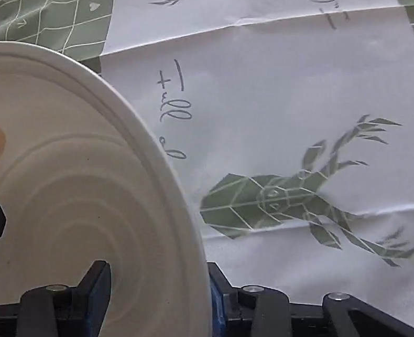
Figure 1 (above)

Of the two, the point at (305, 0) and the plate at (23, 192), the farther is the point at (305, 0).
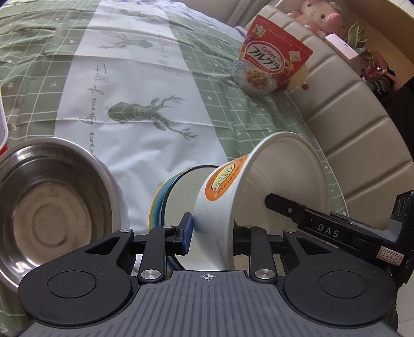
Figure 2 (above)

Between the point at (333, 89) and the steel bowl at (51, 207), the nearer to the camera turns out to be the steel bowl at (51, 207).
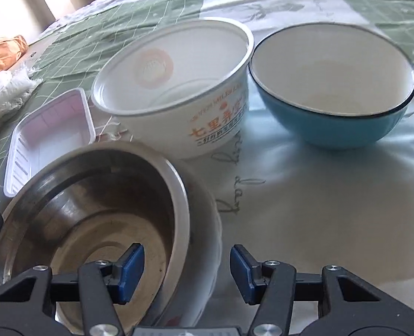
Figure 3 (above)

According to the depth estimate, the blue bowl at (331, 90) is 25 cm from the camera.
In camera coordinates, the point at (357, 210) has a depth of 18 cm.
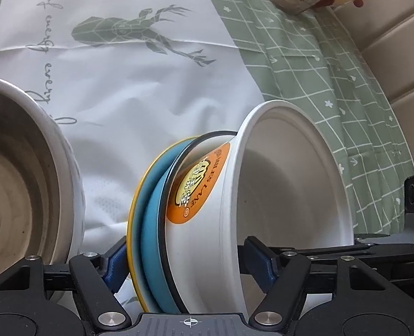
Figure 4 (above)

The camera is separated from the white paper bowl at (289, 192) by 18 cm.
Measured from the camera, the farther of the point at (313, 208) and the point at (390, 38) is the point at (390, 38).
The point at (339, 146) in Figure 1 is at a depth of 29 cm.
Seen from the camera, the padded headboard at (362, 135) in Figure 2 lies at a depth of 54 cm.
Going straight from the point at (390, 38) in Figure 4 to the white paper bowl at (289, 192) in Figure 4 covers 73 cm.
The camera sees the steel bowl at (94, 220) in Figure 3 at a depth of 18 cm.
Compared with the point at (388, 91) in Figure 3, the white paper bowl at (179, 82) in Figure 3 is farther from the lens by 11 cm.
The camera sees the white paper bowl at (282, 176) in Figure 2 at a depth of 18 cm.
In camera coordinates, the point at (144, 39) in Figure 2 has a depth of 45 cm.
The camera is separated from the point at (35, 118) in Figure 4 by 14 cm.
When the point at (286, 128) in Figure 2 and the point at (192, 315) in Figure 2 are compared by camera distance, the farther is the point at (286, 128) in Figure 2.
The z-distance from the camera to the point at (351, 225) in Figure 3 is 17 cm.
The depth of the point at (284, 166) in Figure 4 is 18 cm.
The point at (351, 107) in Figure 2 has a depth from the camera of 58 cm.
